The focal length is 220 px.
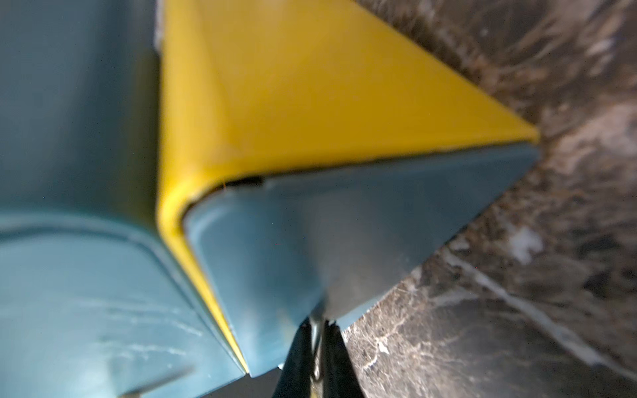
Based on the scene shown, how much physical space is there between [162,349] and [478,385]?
0.10 meters

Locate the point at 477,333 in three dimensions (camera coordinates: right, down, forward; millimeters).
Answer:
(55, 41, 75)

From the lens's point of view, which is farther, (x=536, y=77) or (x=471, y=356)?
(x=471, y=356)

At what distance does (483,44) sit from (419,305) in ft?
0.30

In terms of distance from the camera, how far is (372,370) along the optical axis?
5.81 inches

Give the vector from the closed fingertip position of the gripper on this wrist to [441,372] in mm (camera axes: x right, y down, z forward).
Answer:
(52, 15, -3)

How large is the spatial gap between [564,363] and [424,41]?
9.3cm

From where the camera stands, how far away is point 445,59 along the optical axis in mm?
69

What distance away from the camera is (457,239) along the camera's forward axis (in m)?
0.08

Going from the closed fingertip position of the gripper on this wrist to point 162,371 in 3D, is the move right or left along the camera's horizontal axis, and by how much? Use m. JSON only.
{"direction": "left", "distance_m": 0.054}

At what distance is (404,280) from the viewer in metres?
0.10

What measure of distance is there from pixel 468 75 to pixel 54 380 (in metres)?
0.13

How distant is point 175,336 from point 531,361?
98 millimetres

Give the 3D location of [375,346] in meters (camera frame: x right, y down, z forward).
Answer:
(0.037, 0.082, 0.139)

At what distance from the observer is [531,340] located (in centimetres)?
6.1

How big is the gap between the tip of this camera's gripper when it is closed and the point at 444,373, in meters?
0.05

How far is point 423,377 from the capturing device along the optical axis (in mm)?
103

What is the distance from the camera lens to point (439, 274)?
0.280 feet

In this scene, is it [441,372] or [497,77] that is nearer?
[497,77]

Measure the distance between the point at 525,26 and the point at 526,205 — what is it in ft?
0.13

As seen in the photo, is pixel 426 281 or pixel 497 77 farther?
pixel 426 281

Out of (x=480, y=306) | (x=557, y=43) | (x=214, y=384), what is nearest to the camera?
(x=557, y=43)

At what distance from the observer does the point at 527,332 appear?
0.201 ft

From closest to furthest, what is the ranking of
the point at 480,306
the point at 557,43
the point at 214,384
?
the point at 557,43 < the point at 480,306 < the point at 214,384

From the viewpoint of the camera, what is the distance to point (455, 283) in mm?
80

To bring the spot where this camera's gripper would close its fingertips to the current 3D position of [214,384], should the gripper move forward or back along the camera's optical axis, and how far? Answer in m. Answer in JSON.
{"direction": "forward", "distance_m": 0.038}

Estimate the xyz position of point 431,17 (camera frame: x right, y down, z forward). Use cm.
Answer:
(3.7, -5.5, 7.1)
